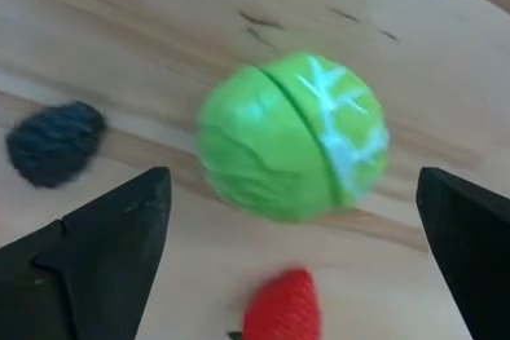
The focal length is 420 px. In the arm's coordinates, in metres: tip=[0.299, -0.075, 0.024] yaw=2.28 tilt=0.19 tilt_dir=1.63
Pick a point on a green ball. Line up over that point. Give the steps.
Green ball: at (291, 136)
Spot straight below the gripper: (305, 188)
Gap right in the picture ≈ -0.003 m
Gap up in the picture ≈ 0.016 m
Picture right, in the arm's axes = (cos(yaw), sin(yaw)) = (cos(2.28), sin(2.28)) = (-0.651, 0.759)
Picture up, in the arm's axes = (-sin(yaw), cos(yaw)) = (-0.759, -0.651)
Move = gap right * picture right + gap up * picture up = -0.003 * (-0.651, 0.759) + 0.016 * (-0.759, -0.651) = (-0.010, -0.013) m
Goal = tip + move = (0.299, -0.075) + (-0.010, -0.013) = (0.289, -0.088) m
Distance to move = sqrt((-0.010)^2 + (-0.013)^2) = 0.016 m
Lined up to begin with (within 0.02 m)? 0.016 < 0.02, so yes
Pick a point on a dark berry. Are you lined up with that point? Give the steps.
Dark berry: at (57, 144)
Spot straight below the gripper: (305, 188)
Gap right in the picture ≈ -0.066 m
Gap up in the picture ≈ 0.008 m
Picture right, in the arm's axes = (cos(yaw), sin(yaw)) = (cos(2.28), sin(2.28)) = (-0.651, 0.759)
Picture up, in the arm's axes = (-sin(yaw), cos(yaw)) = (-0.759, -0.651)
Move = gap right * picture right + gap up * picture up = -0.066 * (-0.651, 0.759) + 0.008 * (-0.759, -0.651) = (0.037, -0.055) m
Goal = tip + move = (0.299, -0.075) + (0.037, -0.055) = (0.336, -0.130) m
Distance to move = sqrt(0.037^2 + (-0.055)^2) = 0.066 m
Lined up (within 0.02 m)? 0.066 >= 0.02, so no
